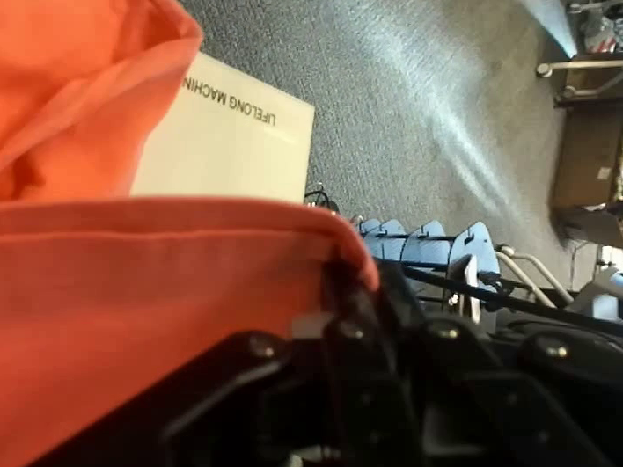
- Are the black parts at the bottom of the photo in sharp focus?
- No, the black parts at the bottom look blurry.
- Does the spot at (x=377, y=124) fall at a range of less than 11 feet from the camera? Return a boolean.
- True
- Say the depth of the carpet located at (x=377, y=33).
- 6 feet.
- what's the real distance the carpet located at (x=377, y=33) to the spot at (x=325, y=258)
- 6 feet.
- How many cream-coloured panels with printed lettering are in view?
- Just one.
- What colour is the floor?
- The floor is grey.
